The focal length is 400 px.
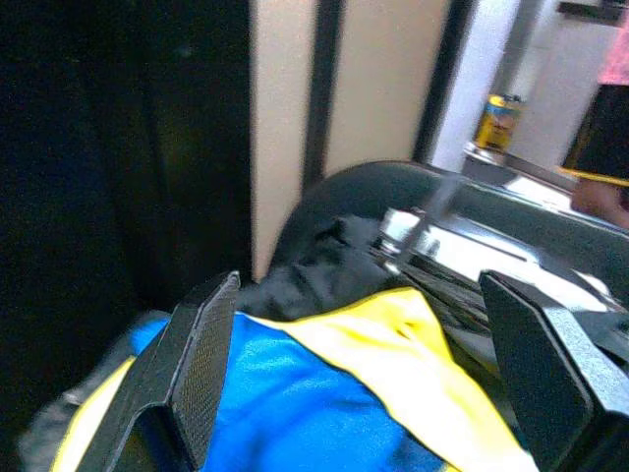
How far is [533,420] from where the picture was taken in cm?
8.0

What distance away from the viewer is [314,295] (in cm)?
29.4

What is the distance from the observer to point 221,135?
327 mm

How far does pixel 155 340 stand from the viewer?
7.7cm

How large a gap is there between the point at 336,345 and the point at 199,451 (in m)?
0.201

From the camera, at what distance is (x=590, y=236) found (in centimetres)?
29.7

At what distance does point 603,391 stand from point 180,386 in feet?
0.232

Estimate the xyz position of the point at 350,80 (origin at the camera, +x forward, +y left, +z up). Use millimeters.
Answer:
(719, -69, 279)

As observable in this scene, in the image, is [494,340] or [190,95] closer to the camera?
[494,340]

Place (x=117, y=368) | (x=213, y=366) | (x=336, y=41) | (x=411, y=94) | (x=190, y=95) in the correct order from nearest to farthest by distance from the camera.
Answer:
(x=213, y=366), (x=117, y=368), (x=190, y=95), (x=336, y=41), (x=411, y=94)

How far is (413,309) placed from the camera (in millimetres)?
277

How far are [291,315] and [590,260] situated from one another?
0.228m

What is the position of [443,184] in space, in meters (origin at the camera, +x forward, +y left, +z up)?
(0.340, -0.114, 0.042)

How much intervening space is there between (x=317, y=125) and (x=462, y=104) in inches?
15.61

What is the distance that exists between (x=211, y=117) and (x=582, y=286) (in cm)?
30.5

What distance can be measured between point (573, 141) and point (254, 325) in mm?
948

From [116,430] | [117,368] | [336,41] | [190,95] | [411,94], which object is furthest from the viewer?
[411,94]

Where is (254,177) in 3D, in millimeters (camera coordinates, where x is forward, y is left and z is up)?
(374, 55, 52)

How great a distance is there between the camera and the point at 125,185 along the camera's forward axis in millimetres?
297

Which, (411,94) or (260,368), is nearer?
(260,368)

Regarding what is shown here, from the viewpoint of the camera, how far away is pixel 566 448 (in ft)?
0.230

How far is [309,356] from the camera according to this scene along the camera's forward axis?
10.42 inches

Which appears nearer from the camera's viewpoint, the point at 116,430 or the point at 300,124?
the point at 116,430
